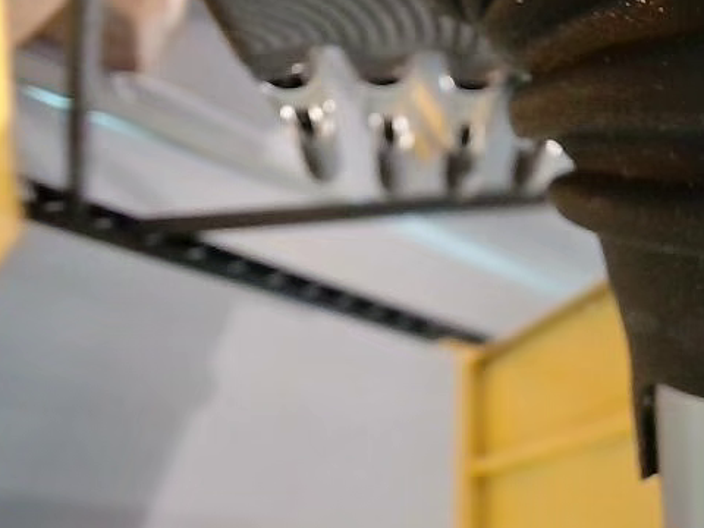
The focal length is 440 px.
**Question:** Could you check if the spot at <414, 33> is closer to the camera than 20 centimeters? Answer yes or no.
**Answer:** Yes

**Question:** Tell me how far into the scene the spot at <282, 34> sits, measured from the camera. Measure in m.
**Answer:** The depth is 0.098 meters.

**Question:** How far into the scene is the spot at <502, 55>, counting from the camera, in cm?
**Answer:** Around 6.7 centimeters.

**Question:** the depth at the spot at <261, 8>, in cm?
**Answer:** Estimated at 9.1 centimeters.

